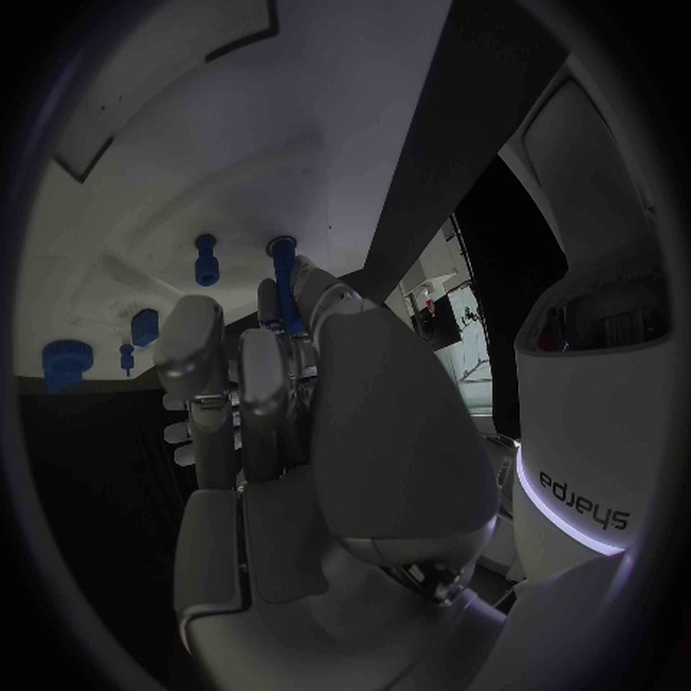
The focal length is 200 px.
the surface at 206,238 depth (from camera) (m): 0.083
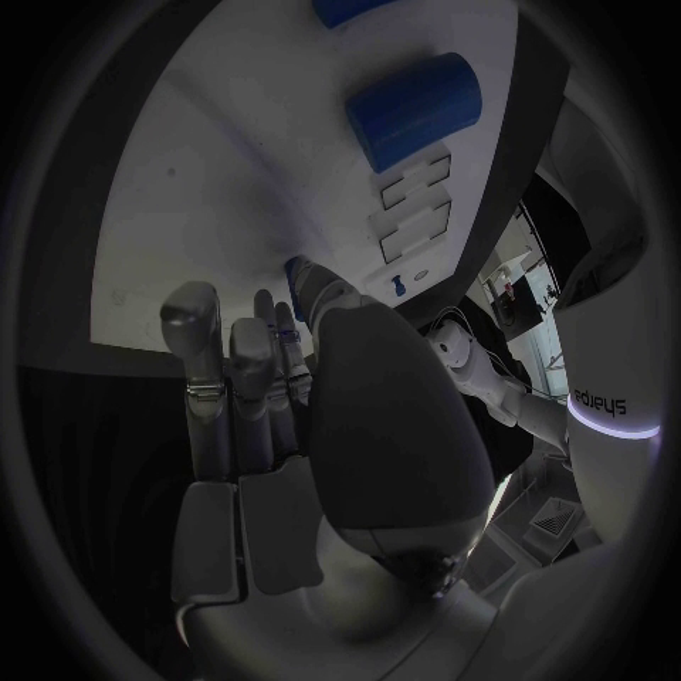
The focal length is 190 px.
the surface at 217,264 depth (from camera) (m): 0.105
